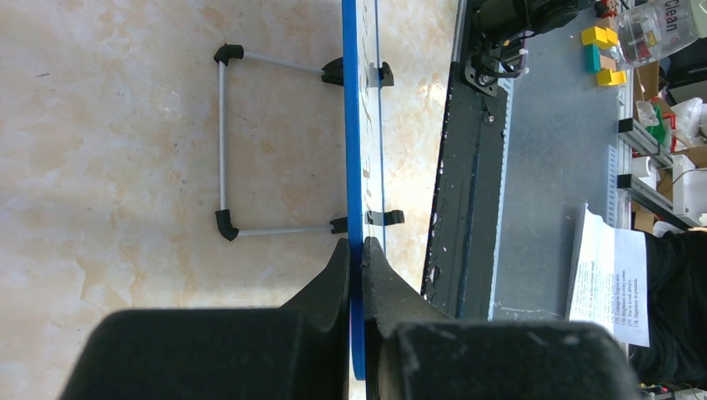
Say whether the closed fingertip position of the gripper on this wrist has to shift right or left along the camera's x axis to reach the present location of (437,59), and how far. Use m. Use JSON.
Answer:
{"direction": "right", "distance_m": 0.098}

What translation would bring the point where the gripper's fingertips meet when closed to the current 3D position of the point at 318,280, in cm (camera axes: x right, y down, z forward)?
(-1.1, 0.3, -5.1)

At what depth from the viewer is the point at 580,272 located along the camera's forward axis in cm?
60.0

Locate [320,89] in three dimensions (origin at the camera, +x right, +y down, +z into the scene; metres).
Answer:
(-0.037, -0.106, 0.347)

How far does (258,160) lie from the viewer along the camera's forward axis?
306 millimetres

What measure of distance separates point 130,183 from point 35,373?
126 millimetres

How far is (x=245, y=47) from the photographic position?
1.002 feet

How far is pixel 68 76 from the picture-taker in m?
0.234

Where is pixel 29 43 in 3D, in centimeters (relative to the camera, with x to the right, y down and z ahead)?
(-20.7, -9.8, 22.4)

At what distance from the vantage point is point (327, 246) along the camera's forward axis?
1.114 ft

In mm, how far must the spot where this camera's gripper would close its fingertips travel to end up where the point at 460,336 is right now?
117

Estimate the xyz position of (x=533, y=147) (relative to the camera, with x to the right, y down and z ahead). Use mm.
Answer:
(271, -81, 560)

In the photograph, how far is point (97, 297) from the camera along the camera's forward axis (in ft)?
0.771

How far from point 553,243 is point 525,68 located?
0.919 ft

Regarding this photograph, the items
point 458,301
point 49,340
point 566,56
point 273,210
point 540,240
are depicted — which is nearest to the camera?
point 49,340

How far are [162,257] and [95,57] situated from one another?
0.475 ft

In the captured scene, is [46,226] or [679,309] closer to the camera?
[46,226]

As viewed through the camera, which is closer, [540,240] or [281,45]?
[281,45]

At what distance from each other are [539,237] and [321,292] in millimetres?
544

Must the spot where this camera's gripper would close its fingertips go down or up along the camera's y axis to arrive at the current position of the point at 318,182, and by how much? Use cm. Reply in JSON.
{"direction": "up", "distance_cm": 3.5}

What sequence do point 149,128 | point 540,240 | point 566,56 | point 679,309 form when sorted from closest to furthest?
point 149,128 → point 540,240 → point 566,56 → point 679,309

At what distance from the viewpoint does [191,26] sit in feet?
0.923

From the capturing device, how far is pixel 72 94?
23.5cm

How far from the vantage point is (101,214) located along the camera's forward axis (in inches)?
9.42

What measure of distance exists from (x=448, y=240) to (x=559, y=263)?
26.9cm

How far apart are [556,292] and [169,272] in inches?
21.91

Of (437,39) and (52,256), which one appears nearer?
(52,256)
